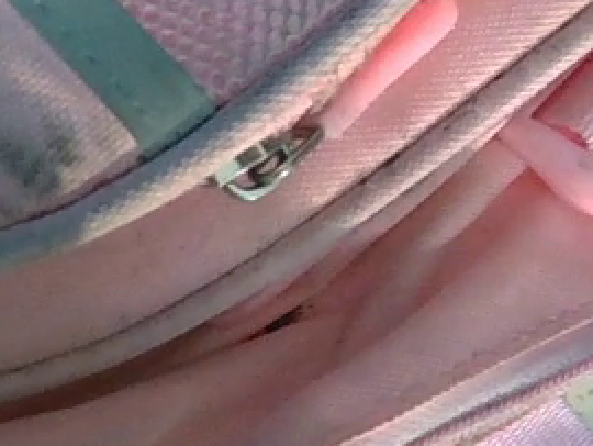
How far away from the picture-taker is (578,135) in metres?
0.140

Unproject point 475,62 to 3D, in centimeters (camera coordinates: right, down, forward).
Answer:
(2.4, -2.2, 12.4)

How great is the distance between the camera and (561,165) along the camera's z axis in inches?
5.53

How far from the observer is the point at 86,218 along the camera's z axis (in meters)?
0.099

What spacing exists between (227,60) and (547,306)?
0.072 meters

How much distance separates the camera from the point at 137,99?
0.320 ft

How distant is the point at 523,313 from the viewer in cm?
14.2

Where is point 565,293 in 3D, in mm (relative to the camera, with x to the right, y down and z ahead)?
(42, 11, 144)

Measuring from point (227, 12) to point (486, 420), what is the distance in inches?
3.10

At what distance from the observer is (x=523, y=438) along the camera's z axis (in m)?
0.194

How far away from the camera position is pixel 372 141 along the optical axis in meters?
0.123

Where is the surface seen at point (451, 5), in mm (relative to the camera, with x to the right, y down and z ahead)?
(20, -29, 117)

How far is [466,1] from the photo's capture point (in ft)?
0.392

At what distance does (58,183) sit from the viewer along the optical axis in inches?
3.86

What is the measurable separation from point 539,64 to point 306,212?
39 mm
